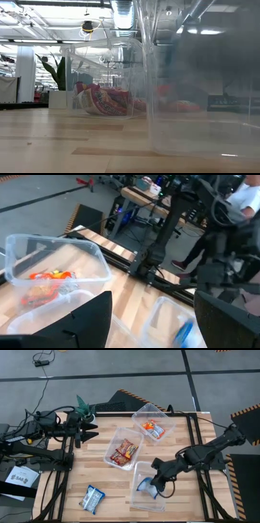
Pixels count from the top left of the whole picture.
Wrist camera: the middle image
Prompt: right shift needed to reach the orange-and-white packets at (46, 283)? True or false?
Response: False.

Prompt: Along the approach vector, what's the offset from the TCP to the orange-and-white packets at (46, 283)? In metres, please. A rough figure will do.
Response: Moving straight along its axis, the tool tip reaches the level of the orange-and-white packets at (46, 283) after 0.28m.

